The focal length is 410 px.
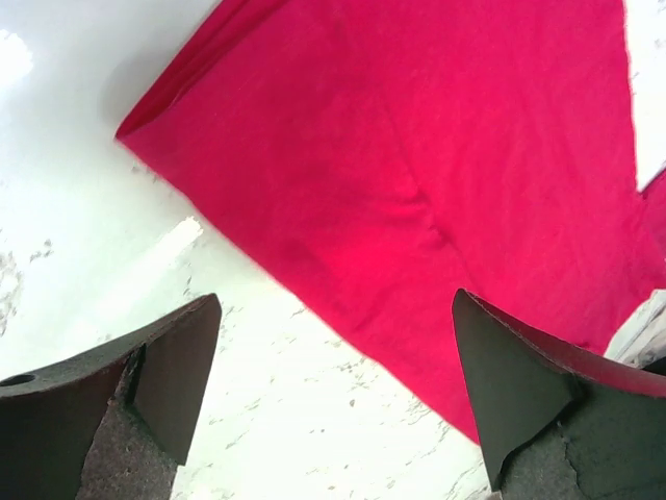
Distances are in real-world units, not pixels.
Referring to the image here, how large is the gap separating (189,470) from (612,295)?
0.559 meters

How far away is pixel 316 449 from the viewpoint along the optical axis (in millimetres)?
353

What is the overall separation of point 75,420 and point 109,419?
1.1 centimetres

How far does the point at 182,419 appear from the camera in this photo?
11.5 cm

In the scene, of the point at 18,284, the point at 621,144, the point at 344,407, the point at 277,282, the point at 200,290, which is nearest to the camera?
the point at 18,284

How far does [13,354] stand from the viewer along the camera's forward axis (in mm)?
196

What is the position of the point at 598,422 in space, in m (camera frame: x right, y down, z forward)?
(0.043, 0.028, 0.066)

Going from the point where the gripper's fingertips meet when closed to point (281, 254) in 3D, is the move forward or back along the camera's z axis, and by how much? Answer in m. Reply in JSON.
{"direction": "forward", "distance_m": 0.102}

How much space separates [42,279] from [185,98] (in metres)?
0.109

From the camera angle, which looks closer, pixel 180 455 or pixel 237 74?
pixel 180 455

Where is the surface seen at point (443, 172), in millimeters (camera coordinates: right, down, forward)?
(76, -57, 295)

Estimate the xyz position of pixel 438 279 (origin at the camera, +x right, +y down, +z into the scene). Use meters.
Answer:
(0.083, 0.023, 0.340)

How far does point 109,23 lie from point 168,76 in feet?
0.092

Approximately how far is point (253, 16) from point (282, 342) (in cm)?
19.6

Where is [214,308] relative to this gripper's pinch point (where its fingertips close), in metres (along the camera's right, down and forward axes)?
(-0.043, 0.002, -0.003)

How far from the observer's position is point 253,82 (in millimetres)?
200

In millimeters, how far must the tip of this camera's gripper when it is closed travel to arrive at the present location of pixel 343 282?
139

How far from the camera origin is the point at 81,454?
7.0 centimetres

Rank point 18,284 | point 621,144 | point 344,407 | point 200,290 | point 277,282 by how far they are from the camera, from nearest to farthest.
point 18,284 → point 200,290 → point 277,282 → point 344,407 → point 621,144

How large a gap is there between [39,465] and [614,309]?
687mm

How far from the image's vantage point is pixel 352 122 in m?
0.239

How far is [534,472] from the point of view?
8.9cm

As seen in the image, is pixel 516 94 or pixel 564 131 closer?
pixel 516 94

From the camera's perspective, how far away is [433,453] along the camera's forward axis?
0.472 metres

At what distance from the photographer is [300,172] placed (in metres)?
0.235

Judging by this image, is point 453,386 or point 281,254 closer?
point 281,254

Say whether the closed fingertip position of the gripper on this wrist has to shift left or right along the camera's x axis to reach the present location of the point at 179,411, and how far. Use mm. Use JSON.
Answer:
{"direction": "left", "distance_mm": 42}
